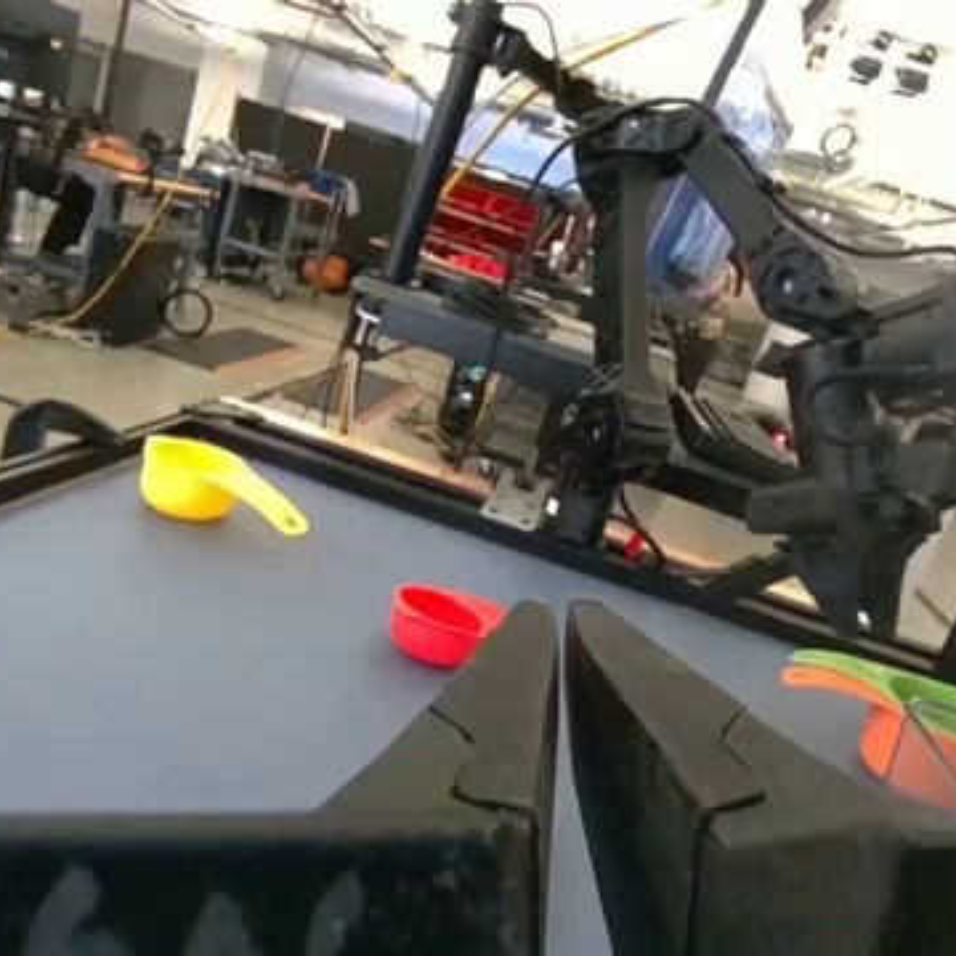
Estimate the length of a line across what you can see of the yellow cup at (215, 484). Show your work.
Actual size ≈ 10.1 cm
Edges: (143, 473), (282, 494)
Size in the image = √((282 − 143)² + (494 − 473)²) = 141 px
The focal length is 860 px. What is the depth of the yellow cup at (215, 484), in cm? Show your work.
Depth = focal length × actual size / size in the image = 860 × 10.1 / 141 = 61.6 cm
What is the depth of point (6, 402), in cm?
328.8
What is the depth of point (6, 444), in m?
0.644
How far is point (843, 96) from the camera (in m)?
4.128
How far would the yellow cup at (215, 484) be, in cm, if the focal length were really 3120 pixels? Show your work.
Depth = focal length × actual size / size in the image = 3120 × 10.1 / 141 = 223.5 cm
